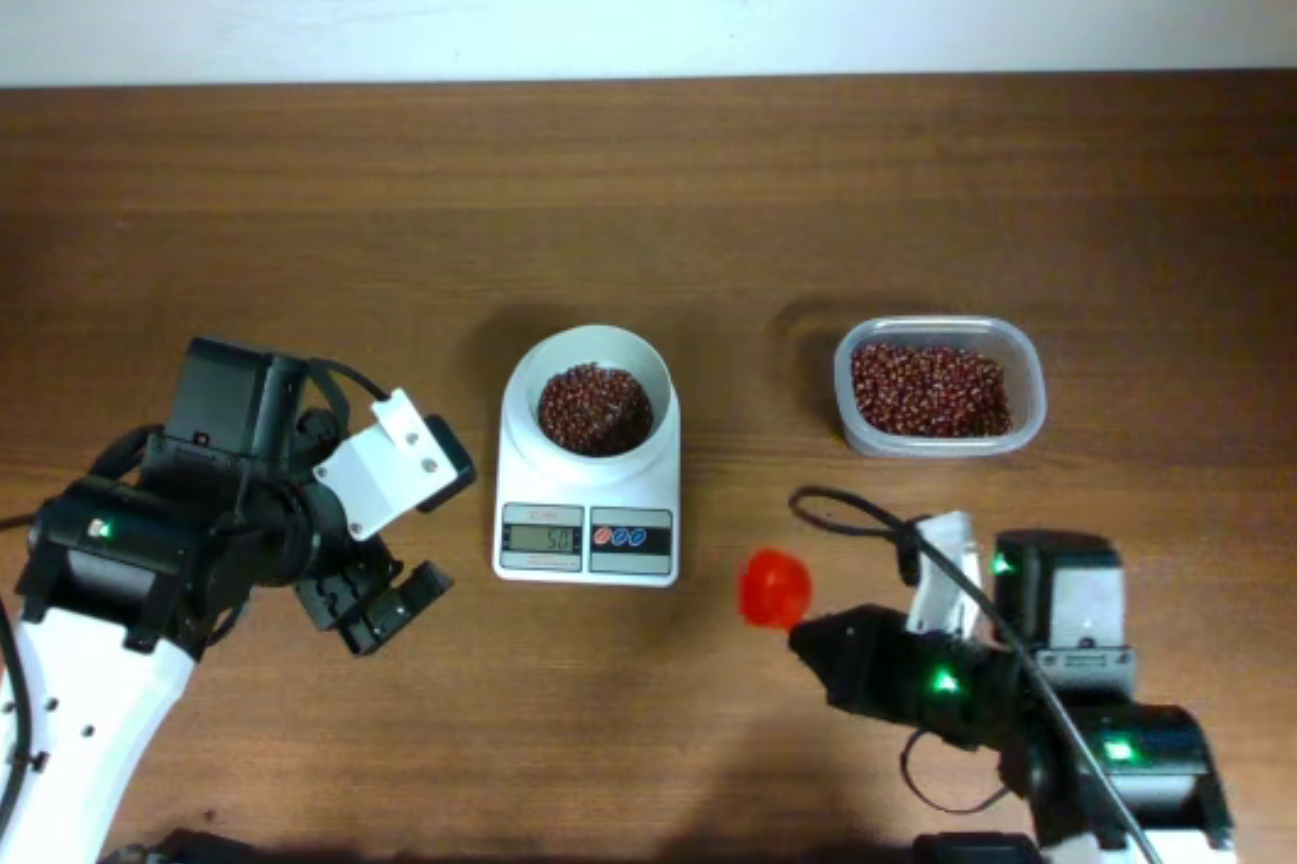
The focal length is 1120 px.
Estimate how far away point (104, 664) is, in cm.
44.7
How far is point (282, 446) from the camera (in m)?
0.56
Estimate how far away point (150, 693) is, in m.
0.46
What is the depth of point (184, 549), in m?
0.47
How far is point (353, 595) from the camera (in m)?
0.62
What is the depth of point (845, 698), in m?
0.66
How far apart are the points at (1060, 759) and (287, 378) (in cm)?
41.1
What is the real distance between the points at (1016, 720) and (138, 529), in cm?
42.8
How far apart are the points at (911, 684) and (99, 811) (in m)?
0.45
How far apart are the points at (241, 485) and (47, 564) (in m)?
0.09
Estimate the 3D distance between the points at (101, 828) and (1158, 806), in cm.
46.0
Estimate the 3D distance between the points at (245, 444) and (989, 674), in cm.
41.9
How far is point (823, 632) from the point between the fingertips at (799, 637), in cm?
2.8
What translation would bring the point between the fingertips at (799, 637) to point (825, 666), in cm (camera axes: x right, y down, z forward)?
0.7, 1.2, -3.9
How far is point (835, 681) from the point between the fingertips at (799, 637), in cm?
9.1
